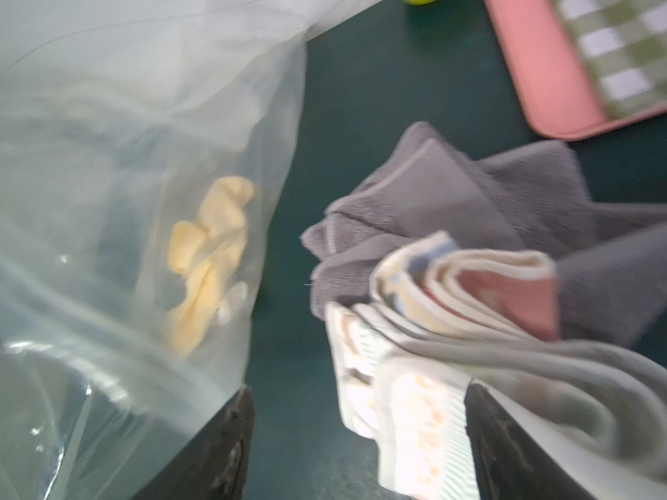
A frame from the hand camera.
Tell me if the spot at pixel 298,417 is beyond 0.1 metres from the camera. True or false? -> True.
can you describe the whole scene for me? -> a few cloths lie crumpled on a dark green surface, including a grey one and a lighter one with coloured patches. on the left there's a clear plastic bag or sheet with something pale yellow showing through it, and a pink tray-like item with a checked pattern sits at the top right. two dark gripper fingers poke in from the bottom edge.
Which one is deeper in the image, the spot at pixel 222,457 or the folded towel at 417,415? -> The folded towel at 417,415.
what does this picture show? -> it's a close view from a gripper of some crumpled cloths on a dark green surface, next to some clear plastic and a pink tray-like item.
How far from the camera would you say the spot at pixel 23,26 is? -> 0.490 metres.
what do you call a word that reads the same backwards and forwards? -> it's called a palindrome.
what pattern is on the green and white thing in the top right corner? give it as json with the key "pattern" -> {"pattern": "checked"}
